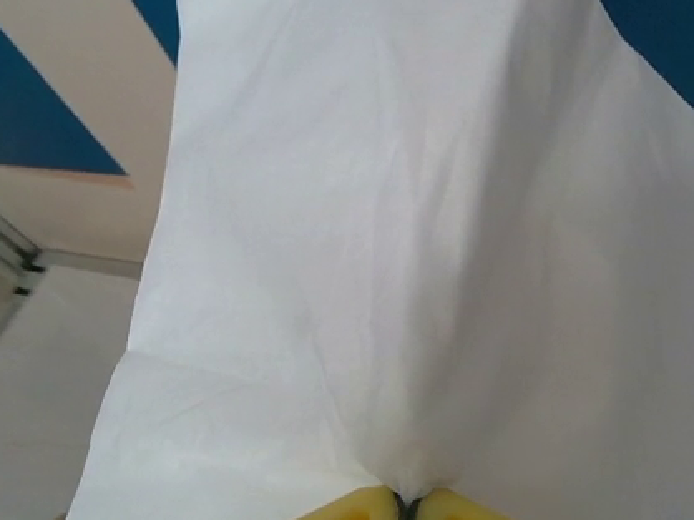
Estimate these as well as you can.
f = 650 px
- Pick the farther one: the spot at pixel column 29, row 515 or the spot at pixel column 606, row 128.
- The spot at pixel column 29, row 515
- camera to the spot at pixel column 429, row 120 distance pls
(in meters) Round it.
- 0.10 m
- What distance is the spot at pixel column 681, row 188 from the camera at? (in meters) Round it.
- 0.13 m
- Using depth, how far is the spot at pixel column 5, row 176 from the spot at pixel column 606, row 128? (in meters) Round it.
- 0.64 m
